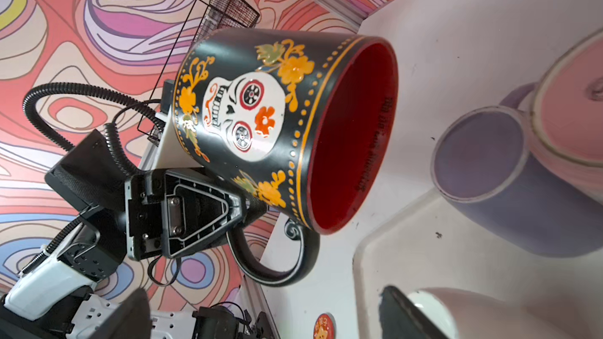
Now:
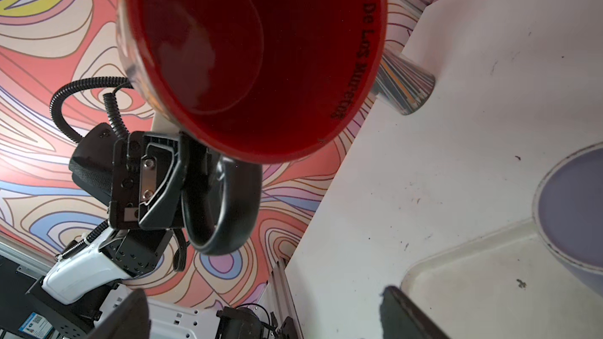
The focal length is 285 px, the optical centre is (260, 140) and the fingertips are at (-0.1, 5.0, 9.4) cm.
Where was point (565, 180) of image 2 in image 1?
[450, 142]
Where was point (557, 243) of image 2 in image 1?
[446, 188]
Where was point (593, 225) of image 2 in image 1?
[464, 171]
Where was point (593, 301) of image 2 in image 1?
[483, 236]
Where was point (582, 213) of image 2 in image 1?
[459, 164]
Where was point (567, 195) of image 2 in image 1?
[452, 154]
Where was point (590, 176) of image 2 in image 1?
[465, 138]
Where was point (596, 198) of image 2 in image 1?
[466, 151]
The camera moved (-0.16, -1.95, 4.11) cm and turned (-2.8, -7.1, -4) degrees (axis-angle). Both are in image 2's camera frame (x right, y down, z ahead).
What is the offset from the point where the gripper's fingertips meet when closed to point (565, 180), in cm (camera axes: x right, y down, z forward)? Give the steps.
Match in image 1: (450, 142)
Lens distortion: small
With the camera's turn undone = (450, 142) rotated by (2.8, 7.1, 4) degrees = (506, 143)
Parallax in x = 506 − 565 = -59 px
Pixels from centre = 506 − 260 = 246 px
Depth = (focal length × move right − pixels from centre × move ahead) ÷ parallax = (285 × (-0.16) − 246 × 4.11) ÷ (-59) = (-45.6 − 1011.06) ÷ (-59) = -1056.66 ÷ (-59) = 17.9 cm
Right of the camera ≈ 19.3 cm
Down from the camera ≈ 2.4 cm
Offset = (right, down, depth) − fingertips = (19.3, 2.4, 17.9) − (-0.1, 5.0, 9.4) = (19.4, -2.6, 8.5) cm
Is that point where the fingertips would close? no
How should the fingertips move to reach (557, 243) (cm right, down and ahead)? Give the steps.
Match in image 1: (446, 188)
Lens distortion: small
With the camera's turn undone = (446, 188) rotated by (2.8, 7.1, 4) degrees = (495, 193)
Parallax in x = 495 − 557 = -62 px
Pixels from centre = 495 − 260 = 235 px
Depth = (focal length × move right − pixels from centre × move ahead) ÷ parallax = (285 × (-0.16) − 235 × 4.11) ÷ (-62) = (-45.6 − 965.85) ÷ (-62) = -1011.45 ÷ (-62) = 16.3 cm
Right of the camera ≈ 17.2 cm
Down from the camera ≈ 5.5 cm
Offset = (right, down, depth) − fingertips = (17.2, 5.5, 16.3) − (-0.1, 5.0, 9.4) = (17.3, 0.5, 6.9) cm
Is that point where the fingertips would close? no
